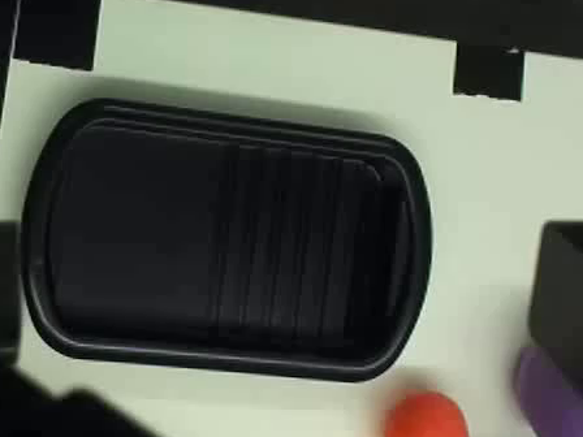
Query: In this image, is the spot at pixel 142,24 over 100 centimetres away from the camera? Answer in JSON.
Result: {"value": false}
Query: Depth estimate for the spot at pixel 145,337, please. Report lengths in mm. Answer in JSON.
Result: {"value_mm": 584}
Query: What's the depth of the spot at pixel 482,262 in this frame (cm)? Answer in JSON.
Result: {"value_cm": 67.5}
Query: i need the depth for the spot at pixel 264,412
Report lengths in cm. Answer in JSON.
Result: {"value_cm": 63.0}
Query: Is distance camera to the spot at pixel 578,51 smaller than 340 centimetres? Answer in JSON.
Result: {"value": true}
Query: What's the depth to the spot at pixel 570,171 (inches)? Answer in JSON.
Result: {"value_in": 27.3}
